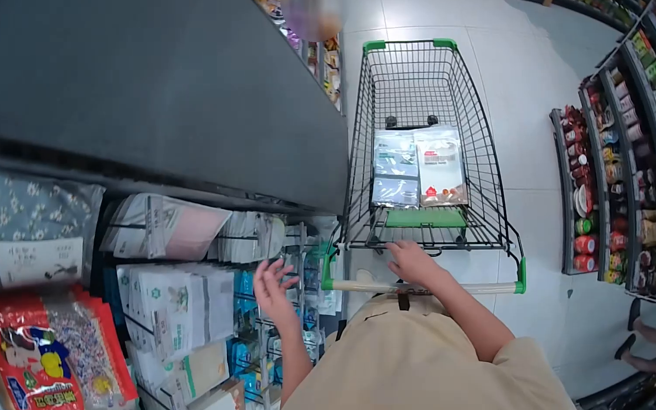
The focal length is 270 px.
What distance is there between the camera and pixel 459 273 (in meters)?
1.495

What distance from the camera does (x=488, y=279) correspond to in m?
1.380

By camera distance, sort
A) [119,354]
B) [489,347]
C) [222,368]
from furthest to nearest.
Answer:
[222,368], [489,347], [119,354]

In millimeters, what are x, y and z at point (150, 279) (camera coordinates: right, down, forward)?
(-345, 145, 424)

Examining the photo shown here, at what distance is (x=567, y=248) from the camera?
110.9 centimetres

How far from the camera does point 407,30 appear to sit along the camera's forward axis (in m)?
1.683

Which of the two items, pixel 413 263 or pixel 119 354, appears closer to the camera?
pixel 119 354

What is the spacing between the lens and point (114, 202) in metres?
0.497

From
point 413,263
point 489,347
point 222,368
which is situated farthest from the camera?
point 222,368

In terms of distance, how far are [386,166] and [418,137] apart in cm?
19.3

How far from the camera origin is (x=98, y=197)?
29.7 centimetres

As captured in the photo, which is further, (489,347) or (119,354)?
(489,347)

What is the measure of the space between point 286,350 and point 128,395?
0.312m

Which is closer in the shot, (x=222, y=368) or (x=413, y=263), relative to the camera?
(x=413, y=263)

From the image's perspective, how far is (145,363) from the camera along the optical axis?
1.373ft

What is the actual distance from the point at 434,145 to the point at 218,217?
88.3 cm

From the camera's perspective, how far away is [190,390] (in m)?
0.502

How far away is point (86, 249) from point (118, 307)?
26.9 centimetres

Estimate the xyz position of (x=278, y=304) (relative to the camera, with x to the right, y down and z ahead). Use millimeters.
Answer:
(-93, 188, 478)

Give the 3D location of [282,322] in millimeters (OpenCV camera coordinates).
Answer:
(-84, 222, 467)

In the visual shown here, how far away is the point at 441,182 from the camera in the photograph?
40.56 inches

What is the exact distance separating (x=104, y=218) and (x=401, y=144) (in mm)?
1098

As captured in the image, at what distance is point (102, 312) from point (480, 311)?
636 millimetres
